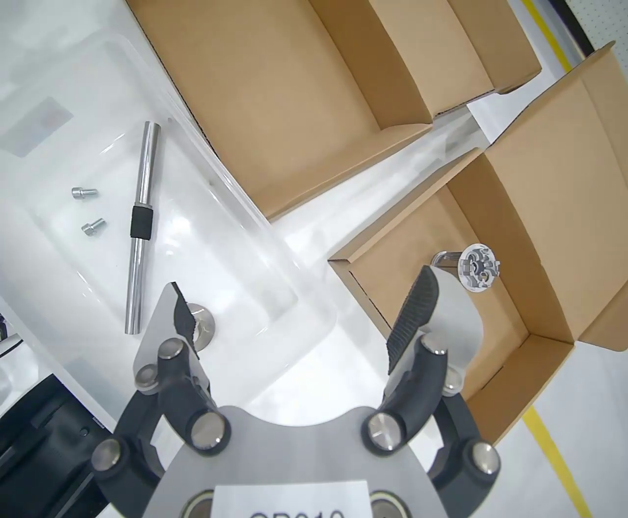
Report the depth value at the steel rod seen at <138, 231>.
around 0.245 m

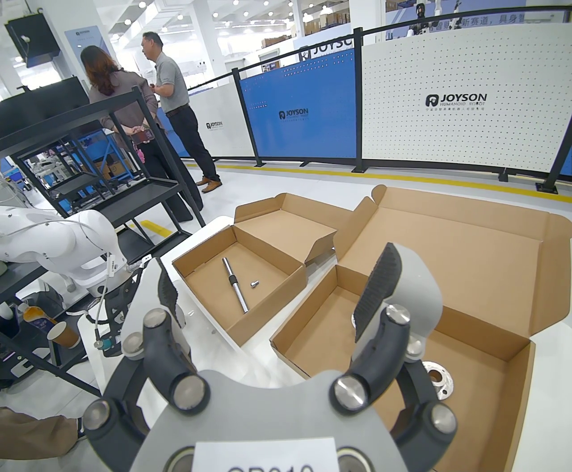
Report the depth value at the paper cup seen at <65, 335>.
around 0.667 m

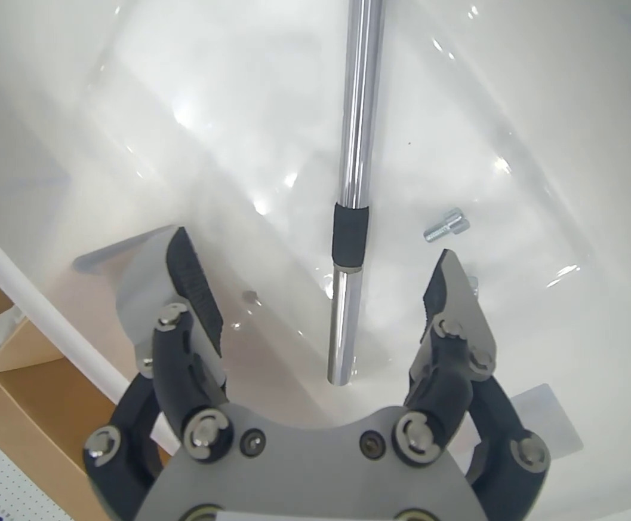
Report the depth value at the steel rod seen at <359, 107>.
around 0.137 m

